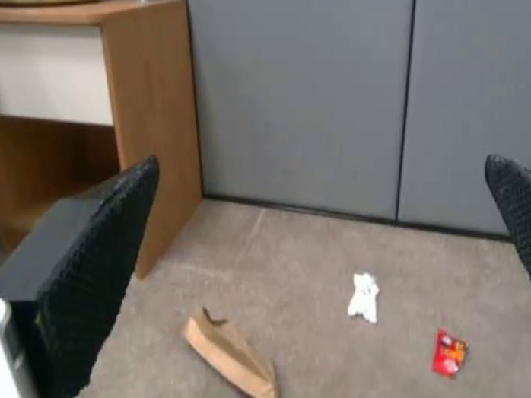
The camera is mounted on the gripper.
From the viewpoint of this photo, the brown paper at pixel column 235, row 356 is 61.5 cm away.
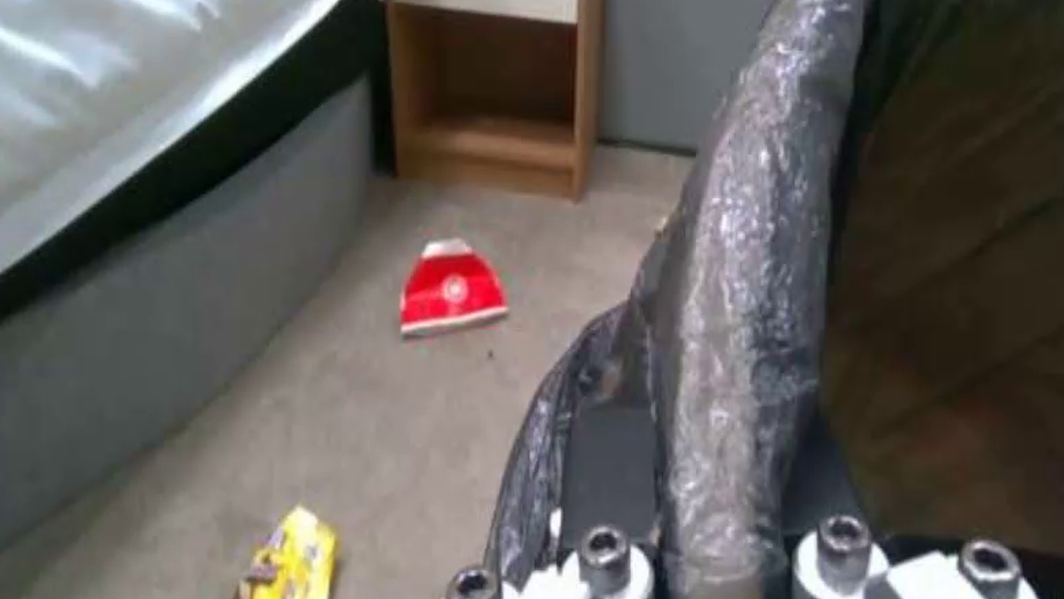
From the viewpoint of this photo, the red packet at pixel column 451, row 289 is 103.4 cm away.
